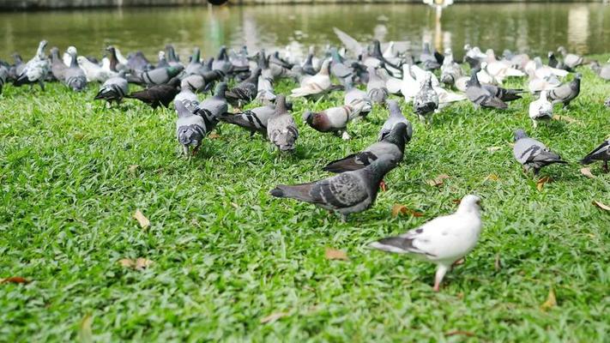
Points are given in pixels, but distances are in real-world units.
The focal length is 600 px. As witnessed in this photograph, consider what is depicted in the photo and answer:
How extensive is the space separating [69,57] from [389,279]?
10.2m

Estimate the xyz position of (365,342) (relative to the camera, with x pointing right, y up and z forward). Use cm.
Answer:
(31, -89, 310)

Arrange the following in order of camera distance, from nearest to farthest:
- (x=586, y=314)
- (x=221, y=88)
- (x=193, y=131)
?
(x=586, y=314) → (x=193, y=131) → (x=221, y=88)

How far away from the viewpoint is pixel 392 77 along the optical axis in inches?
381

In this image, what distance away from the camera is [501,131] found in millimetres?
6793

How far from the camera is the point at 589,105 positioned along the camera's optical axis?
8.04 m

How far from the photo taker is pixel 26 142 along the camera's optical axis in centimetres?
620

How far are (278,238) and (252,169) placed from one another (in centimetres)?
154

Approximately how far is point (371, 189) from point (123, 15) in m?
27.4

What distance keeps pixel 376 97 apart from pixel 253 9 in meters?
28.1

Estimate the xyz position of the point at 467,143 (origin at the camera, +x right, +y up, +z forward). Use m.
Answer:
(1.73, 0.30, 6.38)

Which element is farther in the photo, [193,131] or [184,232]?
[193,131]

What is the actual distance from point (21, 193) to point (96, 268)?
1.61 metres

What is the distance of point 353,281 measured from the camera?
3684mm

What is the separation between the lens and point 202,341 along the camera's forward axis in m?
3.16

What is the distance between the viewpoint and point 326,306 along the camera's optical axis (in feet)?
11.2

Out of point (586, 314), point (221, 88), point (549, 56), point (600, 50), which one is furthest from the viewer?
point (600, 50)

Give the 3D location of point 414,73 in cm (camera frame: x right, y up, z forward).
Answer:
(166, 148, 902)

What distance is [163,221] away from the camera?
455 centimetres

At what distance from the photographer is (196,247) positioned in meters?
4.16

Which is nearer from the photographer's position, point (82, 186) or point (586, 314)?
point (586, 314)

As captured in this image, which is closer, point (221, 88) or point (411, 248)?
point (411, 248)

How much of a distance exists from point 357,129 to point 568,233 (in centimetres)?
312
